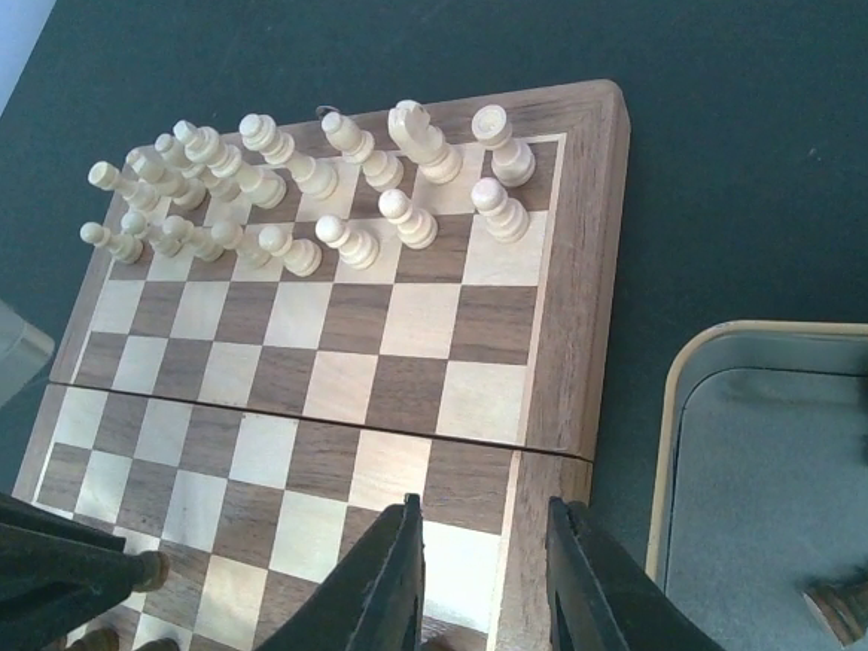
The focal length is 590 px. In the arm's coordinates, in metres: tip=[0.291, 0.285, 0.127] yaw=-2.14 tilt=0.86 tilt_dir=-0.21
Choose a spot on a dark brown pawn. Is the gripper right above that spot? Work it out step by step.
Dark brown pawn: pixel (846, 608)
Where the gripper would land: (611, 534)
Offset right in the image: about 0.063 m
Offset up in the image: about -0.019 m
Image right, in the arm's axes = (cos(yaw), sin(yaw)) = (cos(-2.14), sin(-2.14)) = (-0.539, -0.842)
Image up, in the arm's axes = (-sin(yaw), cos(yaw)) = (0.842, -0.539)
Move = offset right * image right + offset up * image up = 0.063 * (-0.539, -0.842) + (-0.019) * (0.842, -0.539) = (-0.050, -0.043) m
Goal = tip + move = (0.291, 0.285) + (-0.050, -0.043) = (0.241, 0.242) m
Distance to move = sqrt((-0.050)^2 + (-0.043)^2) = 0.066 m
Lined up (within 0.02 m)? 0.066 >= 0.02, so no
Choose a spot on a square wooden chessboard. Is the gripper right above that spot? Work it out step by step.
Square wooden chessboard: pixel (237, 411)
Where the gripper would land: (611, 534)
Offset right in the image: about -0.151 m
Offset up in the image: about 0.048 m
Image right, in the arm's axes = (cos(yaw), sin(yaw)) = (cos(-2.14), sin(-2.14)) = (-0.539, -0.842)
Image up, in the arm's axes = (-sin(yaw), cos(yaw)) = (0.842, -0.539)
Move = offset right * image right + offset up * image up = -0.151 * (-0.539, -0.842) + 0.048 * (0.842, -0.539) = (0.122, 0.101) m
Goal = tip + move = (0.291, 0.285) + (0.122, 0.101) = (0.413, 0.386) m
Distance to move = sqrt(0.122^2 + 0.101^2) = 0.158 m
Lined up (within 0.02 m)? 0.158 >= 0.02, so no
